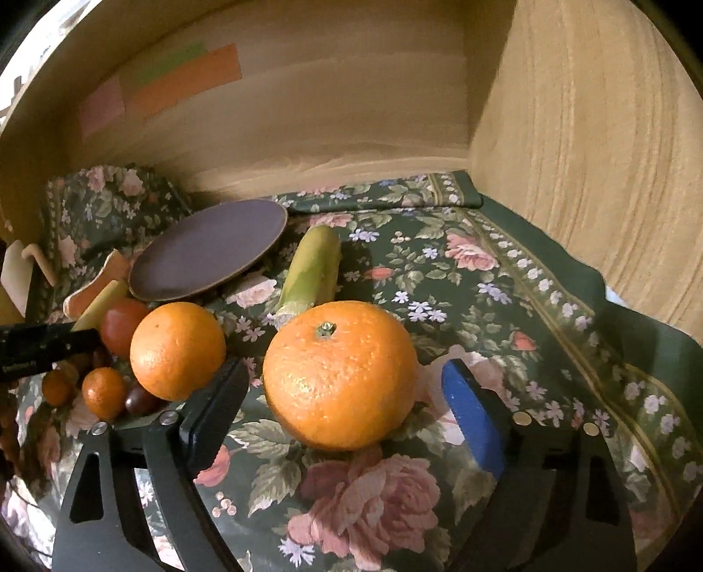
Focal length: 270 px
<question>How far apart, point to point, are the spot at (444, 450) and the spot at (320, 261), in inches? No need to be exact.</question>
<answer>5 in</answer>
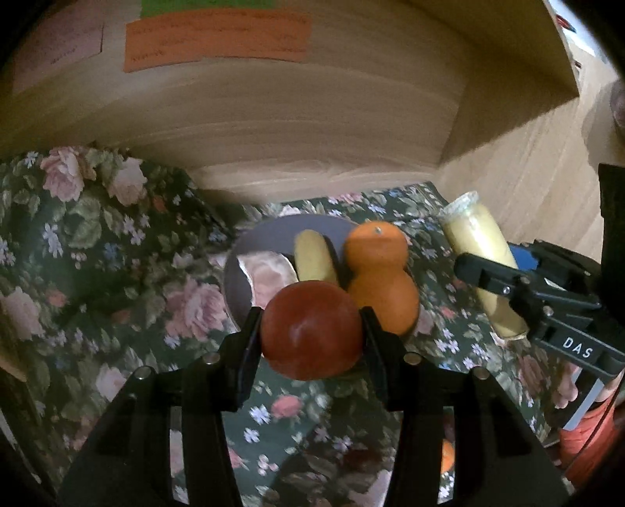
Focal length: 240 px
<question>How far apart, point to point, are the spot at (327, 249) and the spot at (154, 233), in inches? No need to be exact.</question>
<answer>7 in</answer>
